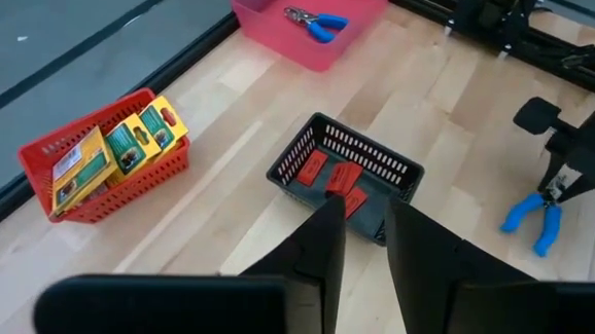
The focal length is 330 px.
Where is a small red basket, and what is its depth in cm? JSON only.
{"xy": [39, 154], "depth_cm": 38.3}
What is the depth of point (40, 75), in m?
1.614
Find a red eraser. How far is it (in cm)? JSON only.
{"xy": [312, 168], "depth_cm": 44.0}
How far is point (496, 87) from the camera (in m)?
0.563
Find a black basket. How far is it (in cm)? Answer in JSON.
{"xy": [389, 179], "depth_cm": 44.0}
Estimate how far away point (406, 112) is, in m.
0.517
